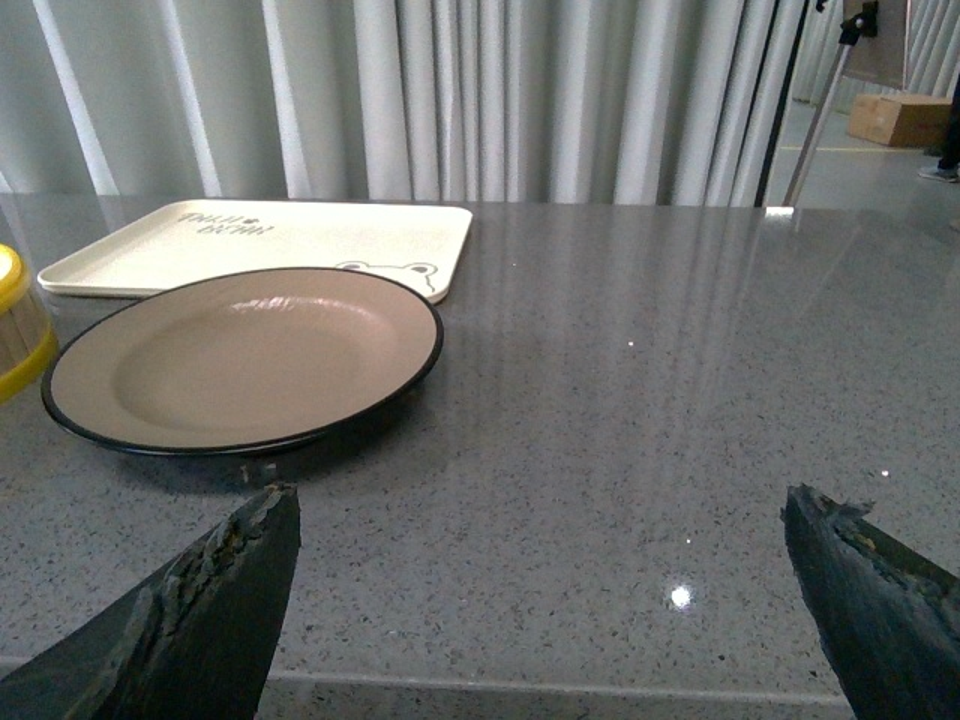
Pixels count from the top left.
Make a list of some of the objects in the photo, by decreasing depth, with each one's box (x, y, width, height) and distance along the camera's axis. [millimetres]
white curtain: [0, 0, 802, 206], 741 mm
white rectangular tray: [38, 200, 434, 103], 643 mm
yellow cylindrical container: [0, 244, 57, 160], 407 mm
brown plate: [42, 268, 400, 186], 394 mm

